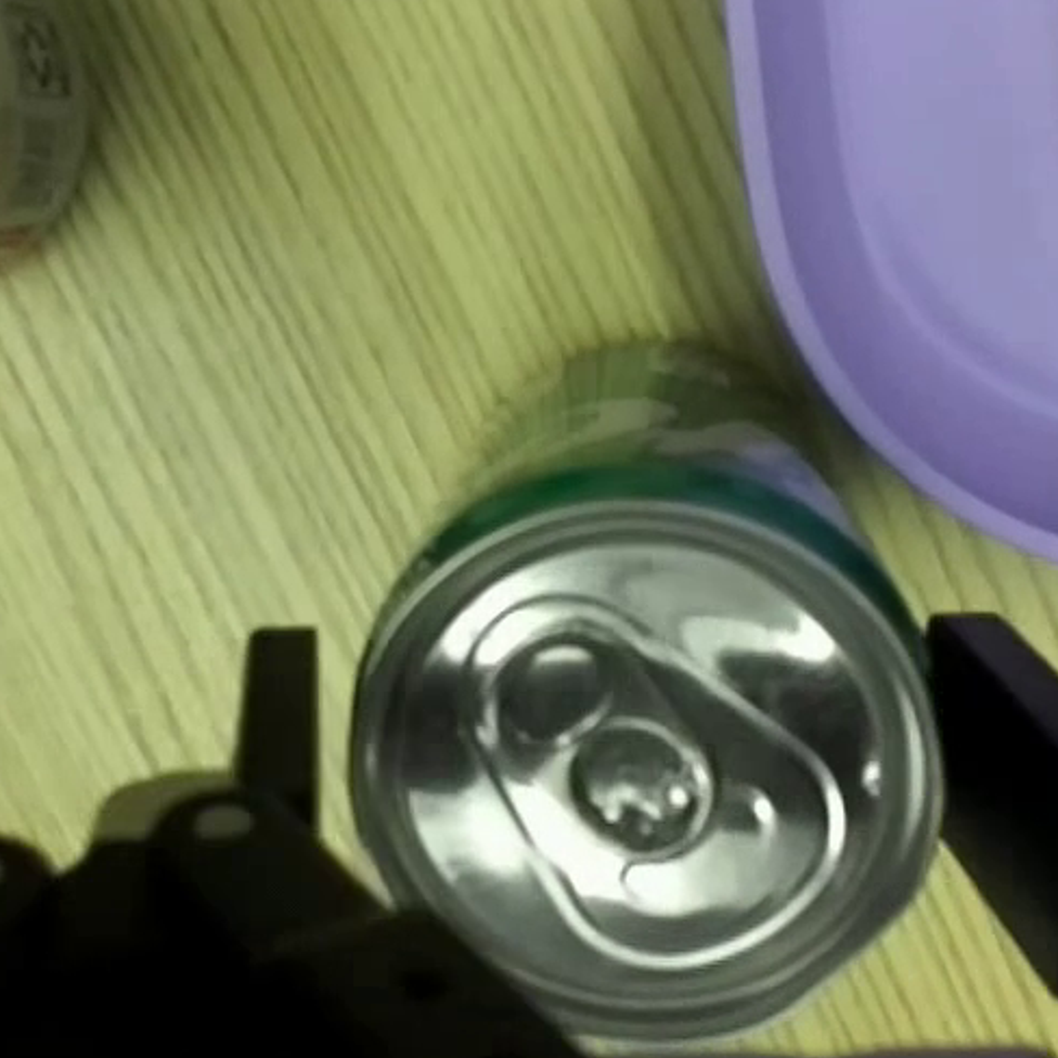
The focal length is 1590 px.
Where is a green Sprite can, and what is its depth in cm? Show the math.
Position in the image: (640, 733)
Edge pixels: (436, 535), (913, 892)
Apparent size = √((913 - 436)² + (892 - 535)²) = 596 px
True size ≈ 5.6 cm
Distance = focal length × true size / apparent size = 1590 × 5.6 / 596 = 14.9 cm
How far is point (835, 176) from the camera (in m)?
0.225
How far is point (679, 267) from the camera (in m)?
0.236
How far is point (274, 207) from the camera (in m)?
0.245
